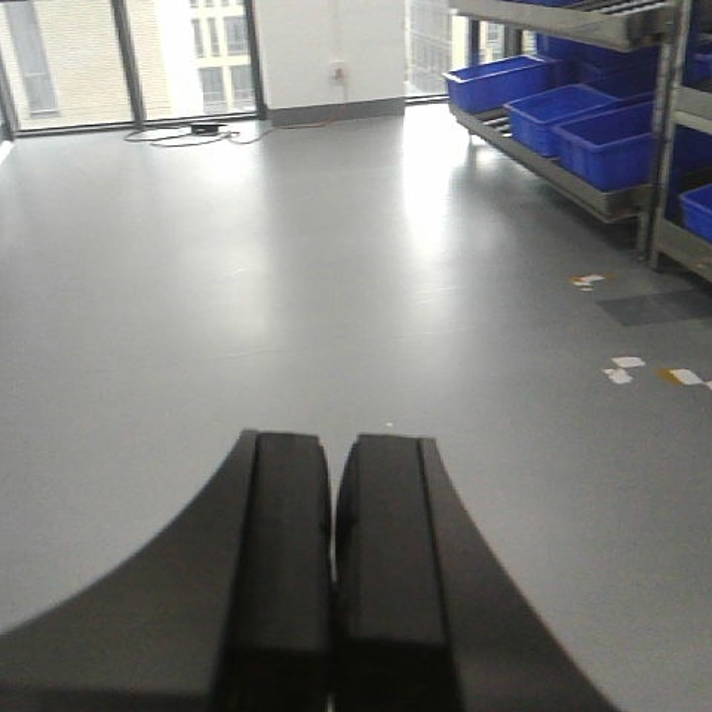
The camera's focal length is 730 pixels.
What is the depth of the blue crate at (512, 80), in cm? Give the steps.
True size ≈ 49.8 cm
Opposite edges: (450, 95), (552, 71)
Size in pixels = √((552 - 450)² + (95 - 71)²) = 105 px
Distance = focal length × true size / size in pixels = 730 × 49.8 / 105 = 346.2 cm
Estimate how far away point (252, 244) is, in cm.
272.3
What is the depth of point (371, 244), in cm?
264.9
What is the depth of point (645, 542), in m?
1.311
